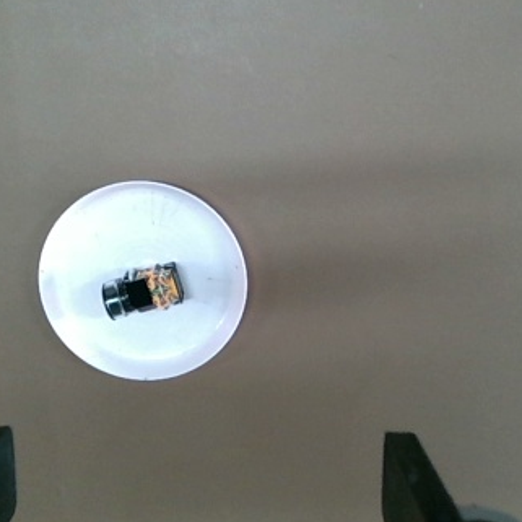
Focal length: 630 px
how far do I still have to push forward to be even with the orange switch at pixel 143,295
37.7cm.
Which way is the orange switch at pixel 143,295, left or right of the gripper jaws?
Left.
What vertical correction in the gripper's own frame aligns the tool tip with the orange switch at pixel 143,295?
5.1cm down.
